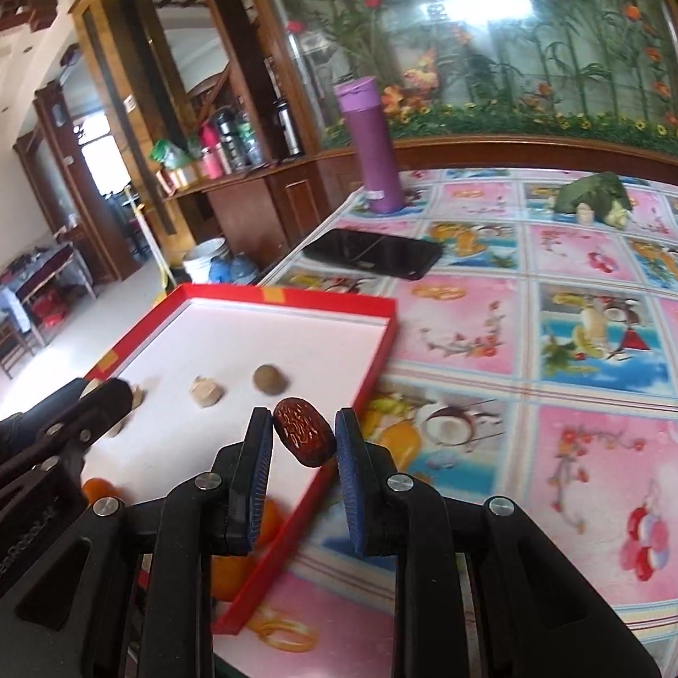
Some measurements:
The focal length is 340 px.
Prompt: How wide is the date at (303,437) where the fingers would close on it?
Response: 18 millimetres.

Prompt: Please tell me the depth of the tabletop at (577,419) as seen from the camera.
(A) 243 millimetres (B) 155 millimetres
Response: B

Prompt: How far away does the brown ball at (269,378) sit from the point where this was shot?
(A) 243 millimetres (B) 448 millimetres
Response: A

Prompt: I need to know which is nearer the camera, the oranges at (99,488) or the date at (303,437).
(A) the date (B) the oranges
Response: A

